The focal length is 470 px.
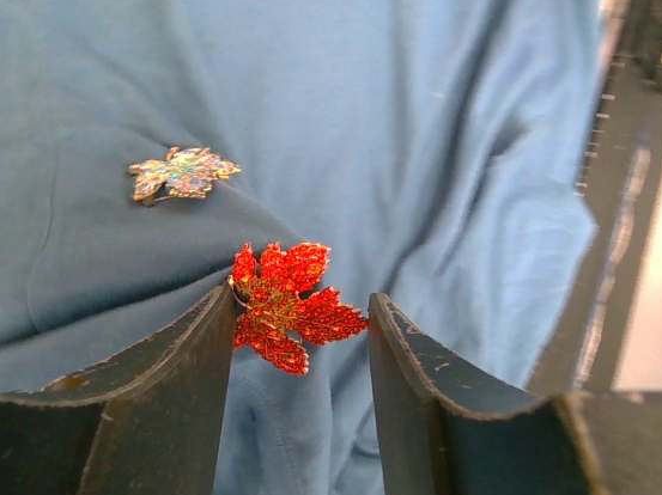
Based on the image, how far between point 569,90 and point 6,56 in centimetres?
39.0

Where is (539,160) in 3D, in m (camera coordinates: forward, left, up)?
(0.364, -0.161, 0.067)

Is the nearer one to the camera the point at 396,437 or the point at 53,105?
the point at 396,437

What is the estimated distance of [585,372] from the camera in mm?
397

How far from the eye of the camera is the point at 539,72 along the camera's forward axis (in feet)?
1.199

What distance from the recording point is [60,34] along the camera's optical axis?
0.667 ft

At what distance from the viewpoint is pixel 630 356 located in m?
0.431

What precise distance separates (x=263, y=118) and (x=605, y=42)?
1.169ft

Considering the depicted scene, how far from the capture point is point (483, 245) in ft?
1.005

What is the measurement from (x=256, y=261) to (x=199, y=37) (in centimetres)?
14.8

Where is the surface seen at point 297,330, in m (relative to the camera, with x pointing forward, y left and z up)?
(0.147, 0.011, -0.026)

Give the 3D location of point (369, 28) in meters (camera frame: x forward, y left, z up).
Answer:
(0.286, -0.023, 0.134)

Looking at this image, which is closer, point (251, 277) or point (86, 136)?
point (251, 277)

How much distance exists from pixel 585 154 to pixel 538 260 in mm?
122

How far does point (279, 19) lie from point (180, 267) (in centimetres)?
16.9

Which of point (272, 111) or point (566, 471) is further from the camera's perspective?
point (272, 111)

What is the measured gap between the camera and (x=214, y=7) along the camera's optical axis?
0.240 m

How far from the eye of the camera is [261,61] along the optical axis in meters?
0.251

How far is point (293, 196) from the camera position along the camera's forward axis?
25.9 centimetres

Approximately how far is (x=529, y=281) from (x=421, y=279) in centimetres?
10.8

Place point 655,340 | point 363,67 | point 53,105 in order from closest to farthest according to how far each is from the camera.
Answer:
point 53,105, point 363,67, point 655,340

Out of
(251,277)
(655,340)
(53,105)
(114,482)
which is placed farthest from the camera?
(655,340)

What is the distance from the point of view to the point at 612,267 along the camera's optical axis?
41.9 cm
